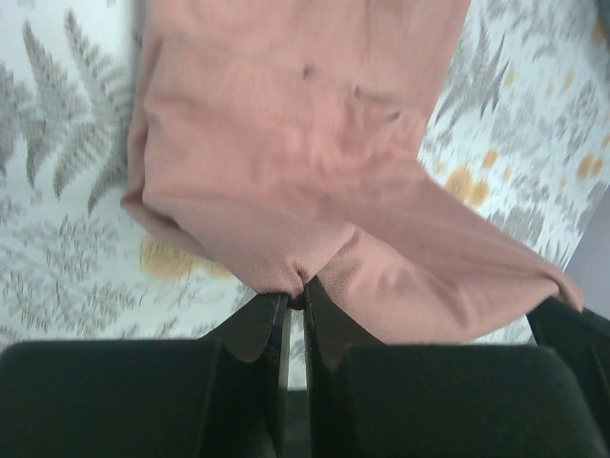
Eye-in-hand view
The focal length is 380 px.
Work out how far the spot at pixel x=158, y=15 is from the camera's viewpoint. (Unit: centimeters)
19.1 cm.
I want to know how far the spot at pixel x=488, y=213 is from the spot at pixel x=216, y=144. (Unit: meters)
0.346 m.
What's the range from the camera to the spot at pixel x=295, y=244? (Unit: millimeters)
145 mm.
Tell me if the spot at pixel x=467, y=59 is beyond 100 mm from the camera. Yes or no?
Yes.
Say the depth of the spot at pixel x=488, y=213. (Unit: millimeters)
431 mm.
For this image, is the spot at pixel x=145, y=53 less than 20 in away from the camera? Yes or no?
Yes.
